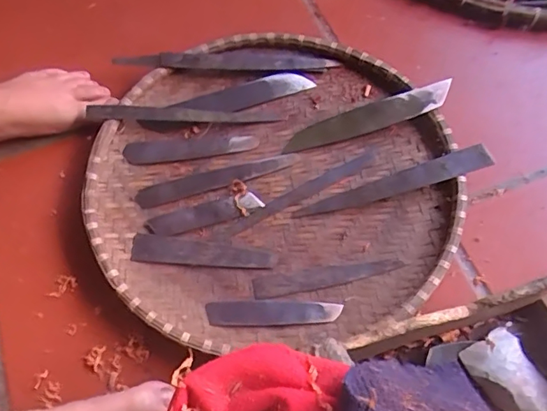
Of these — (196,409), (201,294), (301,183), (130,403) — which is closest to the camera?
(196,409)

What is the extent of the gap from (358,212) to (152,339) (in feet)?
0.707

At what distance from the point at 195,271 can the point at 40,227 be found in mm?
159

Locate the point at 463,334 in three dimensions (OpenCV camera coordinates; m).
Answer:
(0.137, 0.093, 0.360)

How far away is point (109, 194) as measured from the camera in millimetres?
470

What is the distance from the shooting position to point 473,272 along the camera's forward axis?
0.442 m

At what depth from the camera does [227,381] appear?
10.52 inches

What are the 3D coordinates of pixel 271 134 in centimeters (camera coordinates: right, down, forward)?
(-0.2, -7.1, 50.1)

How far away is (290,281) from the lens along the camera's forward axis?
439 mm

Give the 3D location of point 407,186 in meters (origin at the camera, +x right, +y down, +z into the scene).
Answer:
(0.124, -0.017, 0.462)

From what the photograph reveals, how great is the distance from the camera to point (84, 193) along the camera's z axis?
0.456m

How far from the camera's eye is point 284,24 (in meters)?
0.538

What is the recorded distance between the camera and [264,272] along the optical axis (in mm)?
444

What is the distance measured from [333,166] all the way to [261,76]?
12.4cm

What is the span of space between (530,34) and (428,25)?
0.337 feet

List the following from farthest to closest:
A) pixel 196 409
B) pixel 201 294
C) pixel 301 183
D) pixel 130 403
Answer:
pixel 301 183 → pixel 201 294 → pixel 130 403 → pixel 196 409

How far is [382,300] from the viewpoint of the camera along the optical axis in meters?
0.426

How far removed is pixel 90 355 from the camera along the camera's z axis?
16.46 inches

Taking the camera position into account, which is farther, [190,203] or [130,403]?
[190,203]

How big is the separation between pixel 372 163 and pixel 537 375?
226 mm

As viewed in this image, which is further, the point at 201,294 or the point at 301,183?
the point at 301,183

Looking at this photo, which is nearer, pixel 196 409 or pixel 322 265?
pixel 196 409

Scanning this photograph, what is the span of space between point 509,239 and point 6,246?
460 millimetres
